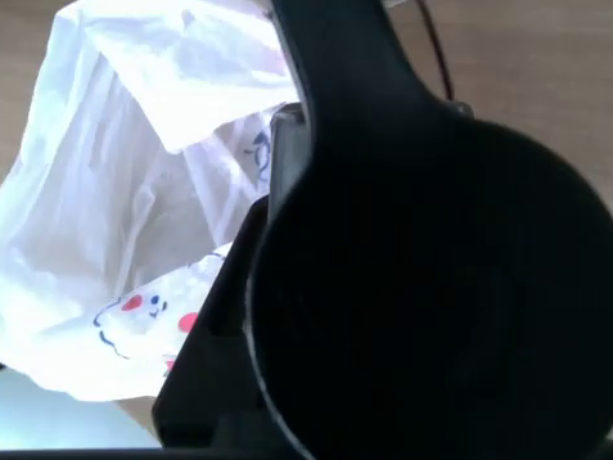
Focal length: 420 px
the point at (437, 57) depth (cm)	28
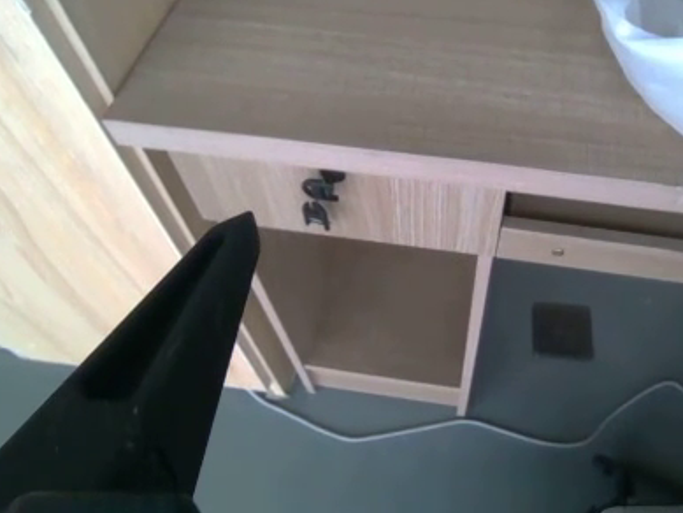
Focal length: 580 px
the point at (327, 441) depth (cm)	103
